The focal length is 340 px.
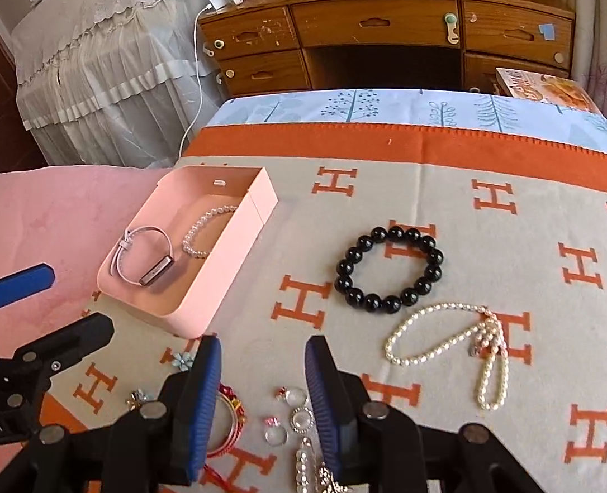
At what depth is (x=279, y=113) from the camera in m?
0.496

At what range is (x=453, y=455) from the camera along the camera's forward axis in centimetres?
6.5

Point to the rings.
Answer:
(294, 416)

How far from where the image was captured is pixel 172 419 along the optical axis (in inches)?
2.85

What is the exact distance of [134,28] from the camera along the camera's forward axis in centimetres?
96.6

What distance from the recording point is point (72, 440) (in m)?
0.059

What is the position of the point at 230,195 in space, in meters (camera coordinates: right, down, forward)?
(-0.084, -0.060, 0.390)

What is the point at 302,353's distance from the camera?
25.9 cm

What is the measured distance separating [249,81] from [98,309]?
3.419 ft

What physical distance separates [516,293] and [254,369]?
226mm

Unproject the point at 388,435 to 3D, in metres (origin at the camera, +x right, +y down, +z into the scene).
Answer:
(0.021, 0.043, 0.069)

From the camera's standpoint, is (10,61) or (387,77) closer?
(387,77)

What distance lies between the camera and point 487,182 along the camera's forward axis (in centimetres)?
32.2

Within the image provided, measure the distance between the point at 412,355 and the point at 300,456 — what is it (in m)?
0.109

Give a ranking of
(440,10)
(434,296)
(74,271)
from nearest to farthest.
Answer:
(434,296) → (74,271) → (440,10)

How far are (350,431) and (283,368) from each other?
0.628 ft

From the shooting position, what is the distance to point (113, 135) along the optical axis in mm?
1394

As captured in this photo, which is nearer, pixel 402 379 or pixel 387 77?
pixel 402 379
